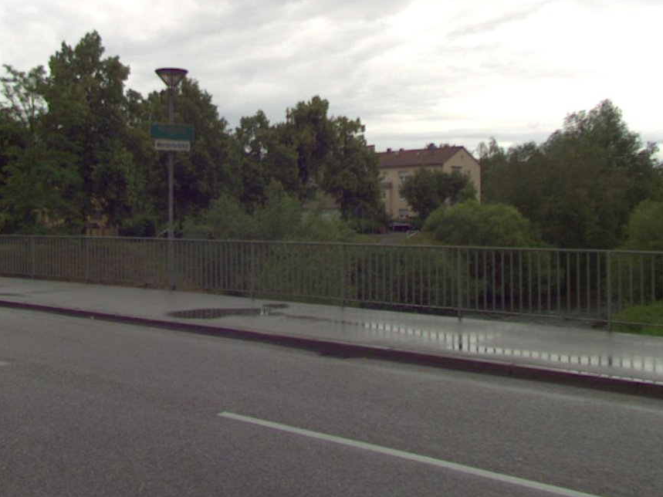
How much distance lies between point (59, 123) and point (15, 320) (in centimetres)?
3224

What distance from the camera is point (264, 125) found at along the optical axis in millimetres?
65440

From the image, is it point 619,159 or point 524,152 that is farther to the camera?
point 619,159

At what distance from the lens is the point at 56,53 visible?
156 ft

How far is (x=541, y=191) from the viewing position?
232 ft

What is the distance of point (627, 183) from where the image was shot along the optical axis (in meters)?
73.4

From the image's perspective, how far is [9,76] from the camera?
132 ft

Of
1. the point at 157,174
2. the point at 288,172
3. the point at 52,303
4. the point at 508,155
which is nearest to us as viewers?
the point at 52,303

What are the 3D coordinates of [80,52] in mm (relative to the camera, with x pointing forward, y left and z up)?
(47025, 16062, 12214)

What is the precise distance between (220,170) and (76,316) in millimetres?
46697

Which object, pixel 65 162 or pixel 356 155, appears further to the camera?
pixel 356 155

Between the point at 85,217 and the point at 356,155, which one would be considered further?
the point at 356,155

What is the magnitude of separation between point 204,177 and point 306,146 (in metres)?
17.6

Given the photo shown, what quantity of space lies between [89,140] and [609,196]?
45.3m

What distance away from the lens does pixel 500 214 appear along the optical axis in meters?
64.6

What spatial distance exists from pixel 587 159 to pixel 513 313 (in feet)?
221

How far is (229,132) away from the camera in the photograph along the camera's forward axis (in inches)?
2281

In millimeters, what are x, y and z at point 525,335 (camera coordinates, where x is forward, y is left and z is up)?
(10147, -2362, -1032)

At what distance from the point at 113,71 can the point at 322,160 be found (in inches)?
1172

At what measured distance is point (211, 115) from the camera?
57.1 meters

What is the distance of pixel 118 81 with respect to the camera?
4695 centimetres

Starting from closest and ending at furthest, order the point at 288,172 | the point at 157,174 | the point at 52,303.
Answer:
the point at 52,303 → the point at 157,174 → the point at 288,172

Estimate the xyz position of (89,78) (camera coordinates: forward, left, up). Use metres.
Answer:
(46.04, 15.13, 10.29)
